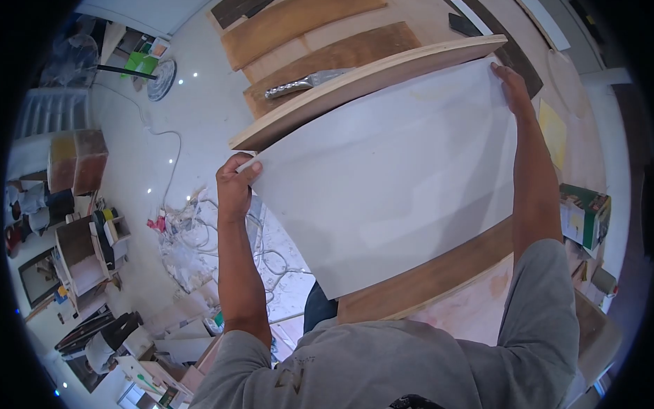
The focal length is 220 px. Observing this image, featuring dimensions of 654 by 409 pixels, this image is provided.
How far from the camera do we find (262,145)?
0.361 m

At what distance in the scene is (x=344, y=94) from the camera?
0.339 metres

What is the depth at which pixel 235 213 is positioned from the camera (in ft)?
1.195

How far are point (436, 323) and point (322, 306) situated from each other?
37.2 centimetres

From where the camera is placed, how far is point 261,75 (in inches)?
17.37

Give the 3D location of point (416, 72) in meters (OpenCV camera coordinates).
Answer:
(0.176, -0.265, 0.339)

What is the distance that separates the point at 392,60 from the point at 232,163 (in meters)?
0.323

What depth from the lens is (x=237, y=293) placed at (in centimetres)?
34.3

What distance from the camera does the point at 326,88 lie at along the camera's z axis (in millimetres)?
287

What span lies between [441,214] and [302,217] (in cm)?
31.9

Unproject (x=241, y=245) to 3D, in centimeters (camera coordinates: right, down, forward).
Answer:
(-16.1, 7.6, 37.6)

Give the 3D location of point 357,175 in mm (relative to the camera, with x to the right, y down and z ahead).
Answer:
(63, -60, 443)

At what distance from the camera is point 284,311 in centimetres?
148.7

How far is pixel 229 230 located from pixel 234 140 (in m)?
0.160

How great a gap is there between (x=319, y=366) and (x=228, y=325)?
0.212m

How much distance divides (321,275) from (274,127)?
13.89 inches

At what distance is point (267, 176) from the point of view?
410mm

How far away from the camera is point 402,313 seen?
35.2cm
